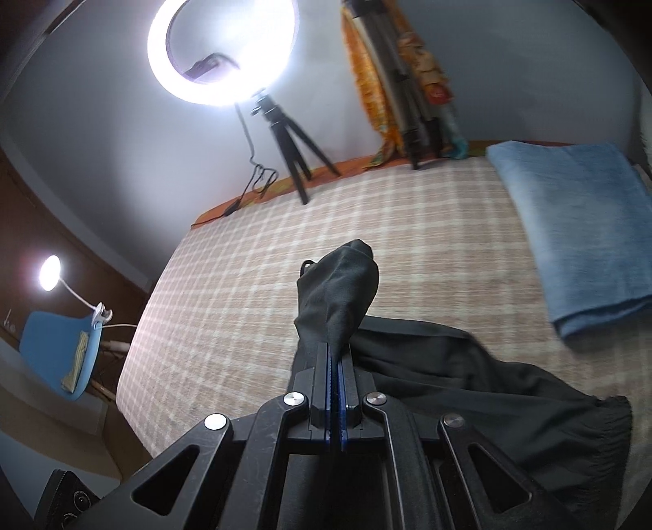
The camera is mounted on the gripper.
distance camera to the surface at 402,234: 0.296 m
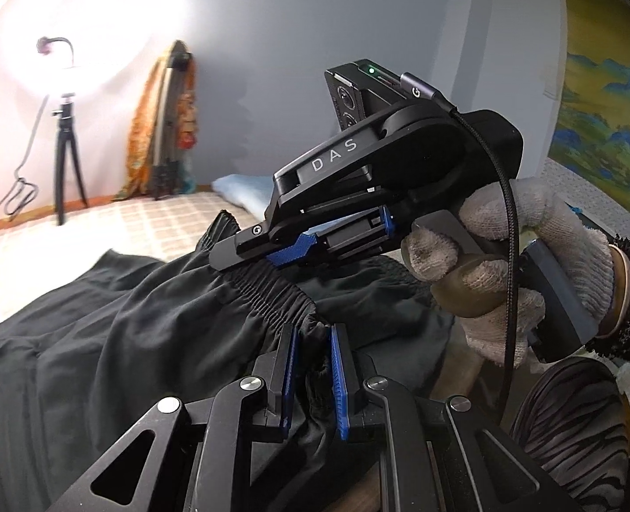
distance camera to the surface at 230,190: 0.482 m
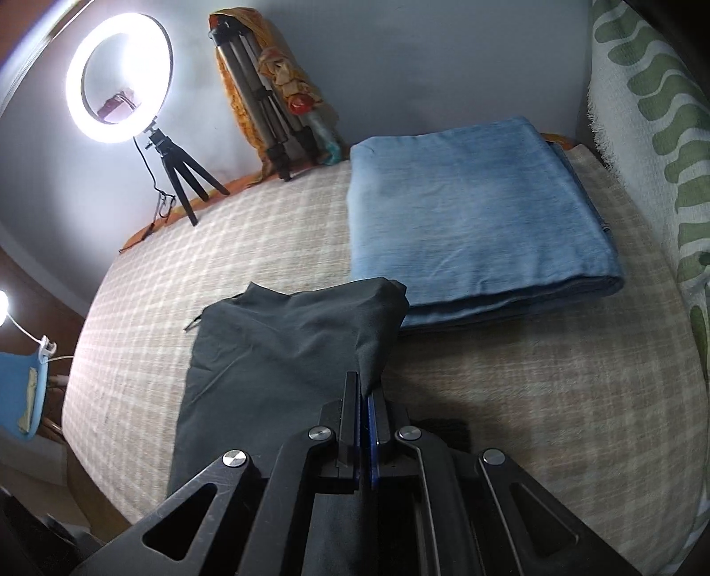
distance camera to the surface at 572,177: 0.190 m
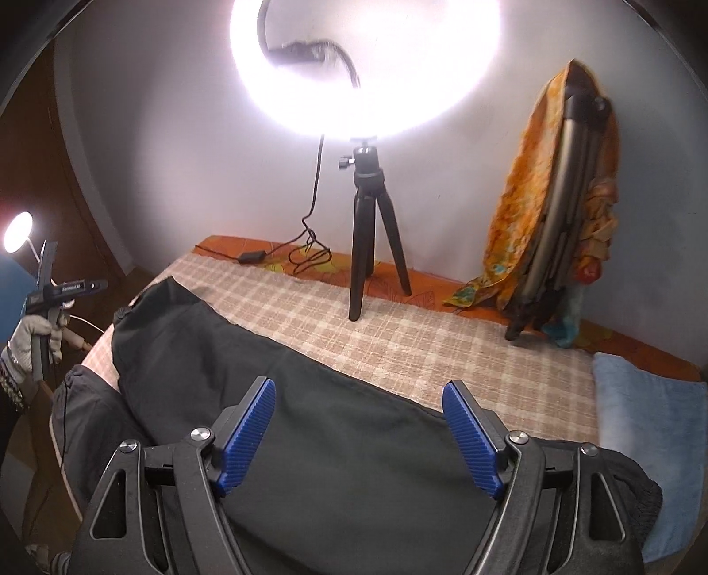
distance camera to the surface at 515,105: 0.203 m
